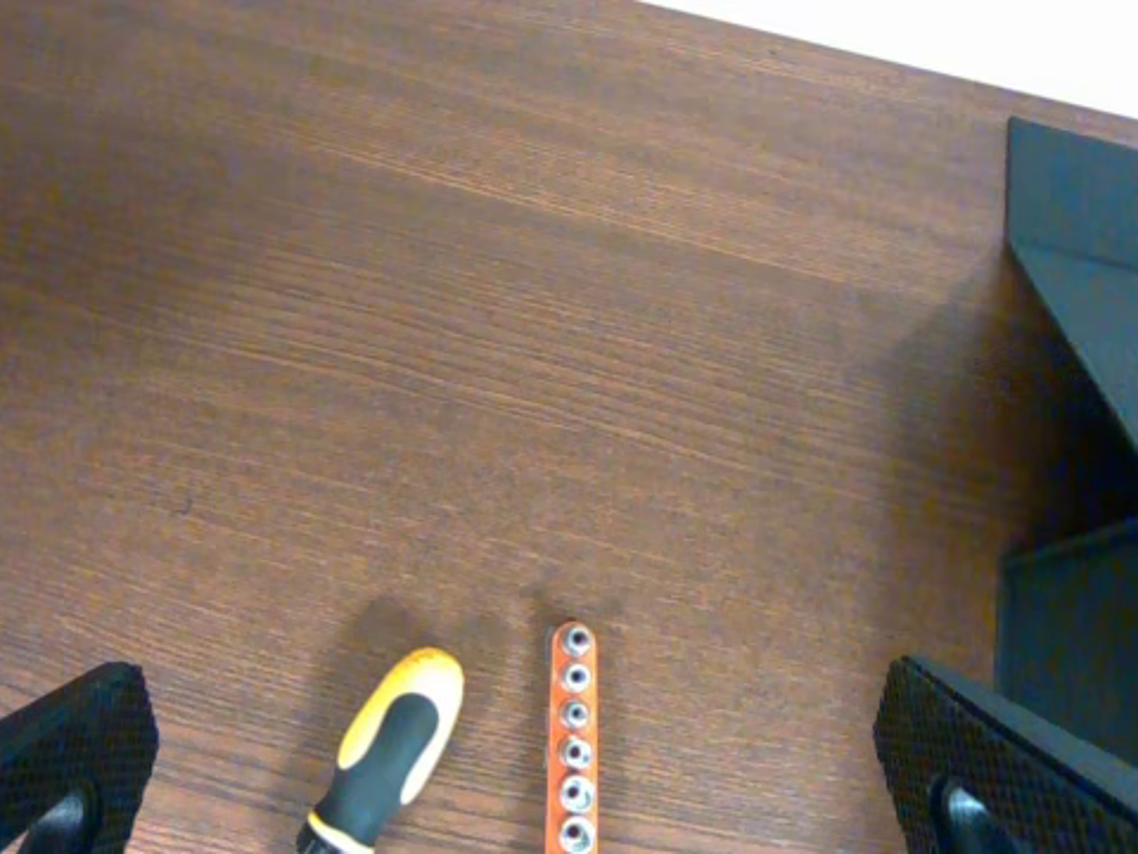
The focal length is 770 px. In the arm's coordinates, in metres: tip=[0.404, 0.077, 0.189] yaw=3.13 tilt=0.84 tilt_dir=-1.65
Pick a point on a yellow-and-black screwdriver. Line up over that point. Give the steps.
Yellow-and-black screwdriver: at (394, 738)
Going straight down, the gripper lands at: (479, 722)
Offset right in the image ≈ -0.028 m
Offset up in the image ≈ -0.005 m
Image right, in the arm's axes = (cos(yaw), sin(yaw)) = (cos(3.13), sin(3.13)) = (-1.000, 0.012)
Image up, in the arm's axes = (-sin(yaw), cos(yaw)) = (-0.012, -1.000)
Move = offset right · image right + offset up · image up = -0.028 · (-1.000, 0.012) + (-0.005) · (-0.012, -1.000) = (0.028, 0.005) m
Goal = tip + move = (0.404, 0.077) + (0.028, 0.005) = (0.432, 0.082) m
Length of the move = √(0.028² + 0.005²) = 0.028 m
Lined up before moving (within 0.02 m)? 0.028 ≥ 0.02, so no
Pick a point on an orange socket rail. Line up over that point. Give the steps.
Orange socket rail: at (574, 644)
Going straight down, the gripper lands at: (479, 722)
Offset right in the image ≈ 0.033 m
Offset up in the image ≈ 0.026 m
Image right, in the arm's axes = (cos(yaw), sin(yaw)) = (cos(3.13), sin(3.13)) = (-1.000, 0.012)
Image up, in the arm's axes = (-sin(yaw), cos(yaw)) = (-0.012, -1.000)
Move = offset right · image right + offset up · image up = 0.033 · (-1.000, 0.012) + 0.026 · (-0.012, -1.000) = (-0.033, -0.026) m
Goal = tip + move = (0.404, 0.077) + (-0.033, -0.026) = (0.371, 0.051) m
Length of the move = √((-0.033)² + (-0.026)²) = 0.042 m
Lined up before moving (within 0.02 m)? 0.042 ≥ 0.02, so no
